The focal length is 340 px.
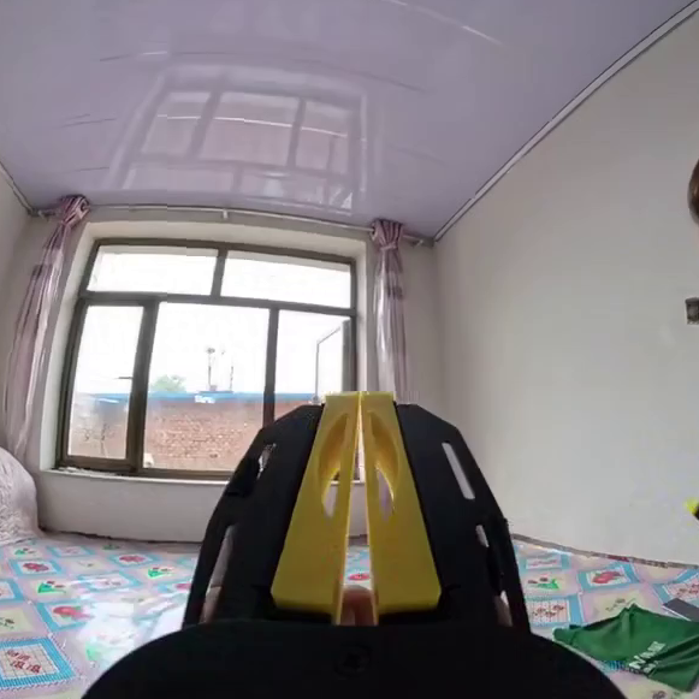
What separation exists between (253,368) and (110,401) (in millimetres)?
1118

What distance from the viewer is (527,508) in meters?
1.645

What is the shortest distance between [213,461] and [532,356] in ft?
7.278

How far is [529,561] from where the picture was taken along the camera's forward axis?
1.243m

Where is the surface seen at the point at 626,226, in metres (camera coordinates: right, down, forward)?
(1.337, -0.664, 1.273)

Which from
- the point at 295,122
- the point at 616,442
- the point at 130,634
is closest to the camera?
the point at 130,634

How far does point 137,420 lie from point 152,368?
0.392 metres

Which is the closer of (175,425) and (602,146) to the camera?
(602,146)

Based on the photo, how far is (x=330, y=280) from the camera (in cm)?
287.7

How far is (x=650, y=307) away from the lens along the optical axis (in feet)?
3.806

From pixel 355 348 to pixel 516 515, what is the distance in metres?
1.725

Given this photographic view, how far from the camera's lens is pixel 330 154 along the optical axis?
207.5 centimetres

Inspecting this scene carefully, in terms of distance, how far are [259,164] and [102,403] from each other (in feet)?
6.601

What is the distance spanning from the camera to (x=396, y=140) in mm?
1942

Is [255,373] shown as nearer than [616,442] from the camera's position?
No

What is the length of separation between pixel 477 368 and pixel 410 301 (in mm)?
810

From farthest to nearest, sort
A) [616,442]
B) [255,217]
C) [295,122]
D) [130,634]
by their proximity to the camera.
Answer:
[255,217] → [295,122] → [616,442] → [130,634]

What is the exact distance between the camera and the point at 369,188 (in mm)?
2388

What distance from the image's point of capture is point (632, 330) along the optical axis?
1246mm

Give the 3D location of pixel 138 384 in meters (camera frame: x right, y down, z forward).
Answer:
(-1.543, 0.207, 2.194)

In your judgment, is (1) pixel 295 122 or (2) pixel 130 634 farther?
(1) pixel 295 122

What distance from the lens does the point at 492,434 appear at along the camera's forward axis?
2.036 m

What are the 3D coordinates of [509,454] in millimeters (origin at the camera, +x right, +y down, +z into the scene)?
(997, 628, 1870)
